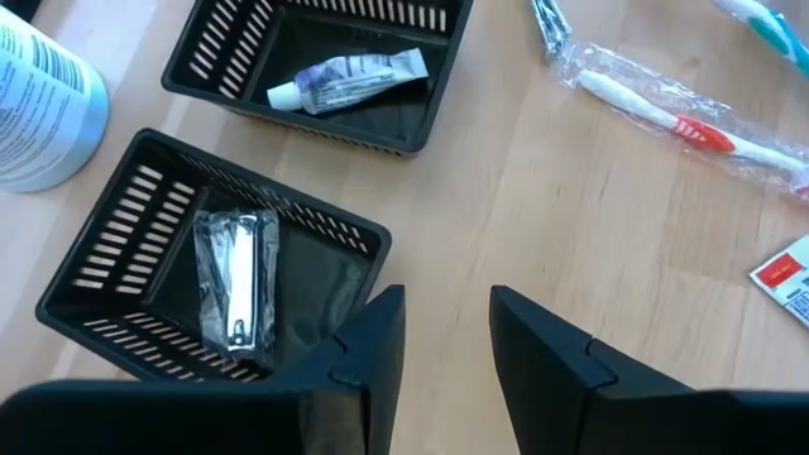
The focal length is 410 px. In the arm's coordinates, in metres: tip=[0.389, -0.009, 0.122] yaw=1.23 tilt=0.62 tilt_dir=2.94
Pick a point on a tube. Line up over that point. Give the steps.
Tube: at (341, 82)
Spot straight below the gripper: (450, 323)
Offset right in the picture: about -0.062 m
Offset up in the picture: about 0.144 m
Picture right, in the arm's axes = (cos(yaw), sin(yaw)) = (cos(1.23), sin(1.23)) = (0.334, 0.942)
Picture up, in the arm's axes = (-sin(yaw), cos(yaw)) = (-0.942, 0.334)
Move = offset right * picture right + offset up * picture up = -0.062 * (0.334, 0.942) + 0.144 * (-0.942, 0.334) = (-0.156, -0.010) m
Goal = tip + move = (0.389, -0.009) + (-0.156, -0.010) = (0.233, -0.019) m
Distance to move = sqrt((-0.156)^2 + (-0.010)^2) = 0.156 m
Already lined up (within 0.02 m)? 0.156 >= 0.02, so no
